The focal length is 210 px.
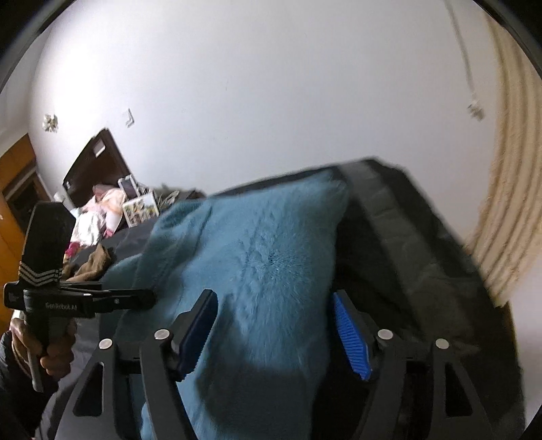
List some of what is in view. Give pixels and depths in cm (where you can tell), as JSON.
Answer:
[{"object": "headboard", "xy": [91, 169]}, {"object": "sweater", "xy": [257, 244], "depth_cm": 13.6}, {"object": "bed cover", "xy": [406, 257], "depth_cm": 18.9}, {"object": "brown garment", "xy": [95, 262]}]

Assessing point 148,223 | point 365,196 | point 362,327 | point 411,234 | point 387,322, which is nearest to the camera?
point 362,327

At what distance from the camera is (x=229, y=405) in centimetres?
7.2

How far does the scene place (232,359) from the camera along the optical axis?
0.090m

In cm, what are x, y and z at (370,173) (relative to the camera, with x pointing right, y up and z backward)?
(16.3, 10.9, -32.2)

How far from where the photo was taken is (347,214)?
26.6cm

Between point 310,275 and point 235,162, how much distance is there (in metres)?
0.900

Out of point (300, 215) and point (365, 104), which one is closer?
point (300, 215)

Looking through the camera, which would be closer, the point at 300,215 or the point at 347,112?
the point at 300,215

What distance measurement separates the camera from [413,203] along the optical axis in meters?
0.240

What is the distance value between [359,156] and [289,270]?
31.08 inches

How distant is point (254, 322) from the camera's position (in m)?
0.100

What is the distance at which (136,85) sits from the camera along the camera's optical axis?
2.259 ft

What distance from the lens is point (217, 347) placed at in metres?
0.095

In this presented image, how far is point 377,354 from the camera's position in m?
0.062

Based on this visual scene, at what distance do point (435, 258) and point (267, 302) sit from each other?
18.7 centimetres

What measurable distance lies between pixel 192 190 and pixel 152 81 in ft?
2.100

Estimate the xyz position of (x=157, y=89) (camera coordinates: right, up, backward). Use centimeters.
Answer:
(-56.9, 71.7, -70.2)
